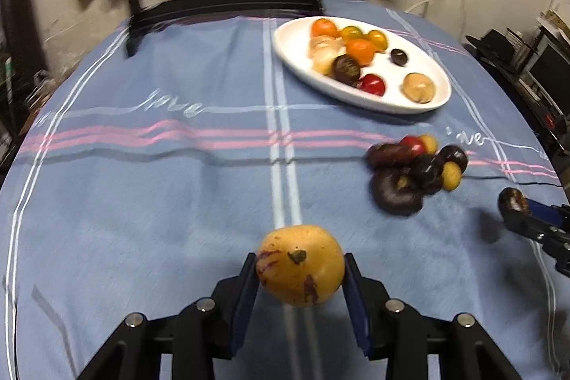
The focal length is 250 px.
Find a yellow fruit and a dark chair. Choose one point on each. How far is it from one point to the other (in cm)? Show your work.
Yellow fruit: at (300, 264), depth ≈ 9.8 cm
Dark chair: at (223, 4), depth ≈ 32.9 cm
Gap across the image ≈ 40.0 cm
Depth gap = 32.9 - 9.8 = 23.1 cm
Straight-line distance = √(gap across the image² + depth gap²) = √(40.0² + 23.1²) = 46.2 cm
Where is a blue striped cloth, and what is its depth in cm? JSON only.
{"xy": [179, 190], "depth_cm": 18.1}
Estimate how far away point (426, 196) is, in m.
0.215
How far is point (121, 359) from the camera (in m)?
0.047
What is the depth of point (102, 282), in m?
0.133
